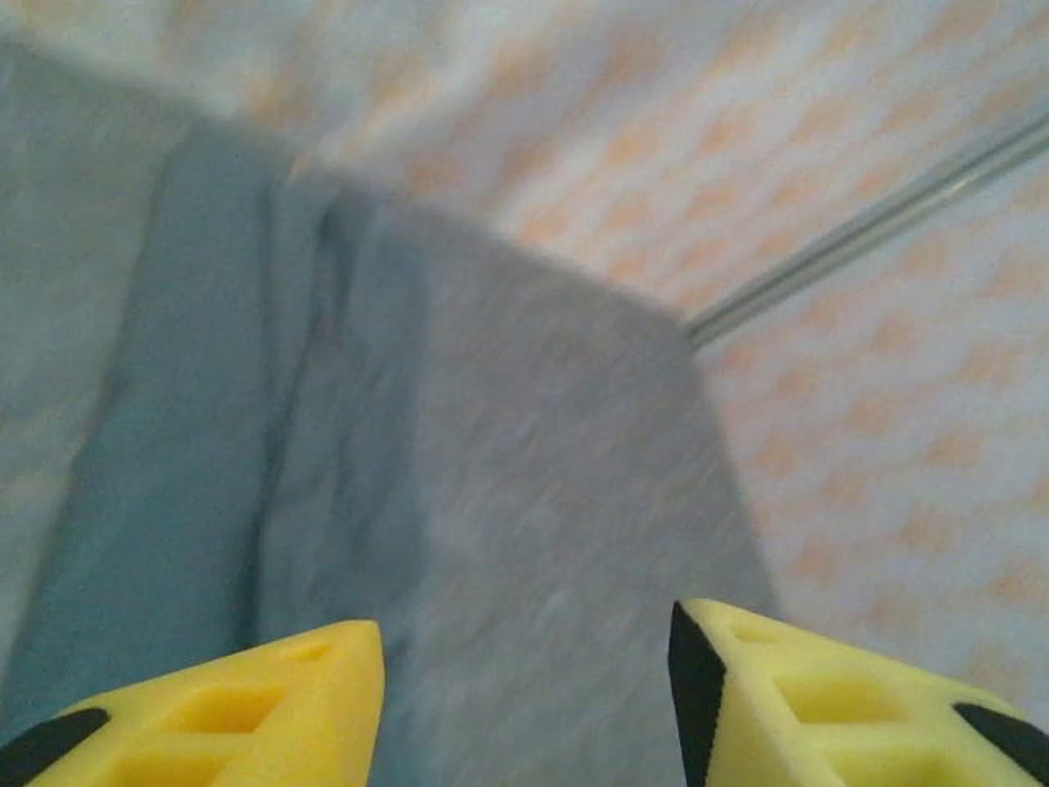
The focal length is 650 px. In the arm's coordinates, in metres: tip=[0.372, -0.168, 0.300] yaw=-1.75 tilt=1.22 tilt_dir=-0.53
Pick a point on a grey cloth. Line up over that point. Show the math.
Grey cloth: pixel (372, 413)
Where the gripper would land: (60, 782)
Gap right in the picture ≈ 0.111 m
Gap up in the picture ≈ 0.236 m
Picture right, in the arm's axes = (cos(yaw), sin(yaw)) = (cos(-1.75), sin(-1.75)) = (-0.178, -0.984)
Picture up, in the arm's axes = (-sin(yaw), cos(yaw)) = (0.984, -0.178)
Move = gap right * picture right + gap up * picture up = 0.111 * (-0.178, -0.984) + 0.236 * (0.984, -0.178) = (0.212, -0.151) m
Target = tip + move = (0.372, -0.168) + (0.212, -0.151) = (0.584, -0.319) m
Length of the move = sqrt(0.212^2 + (-0.151)^2) = 0.260 m
Lined up before the move (within 0.02 m)? 0.260 >= 0.02, so no
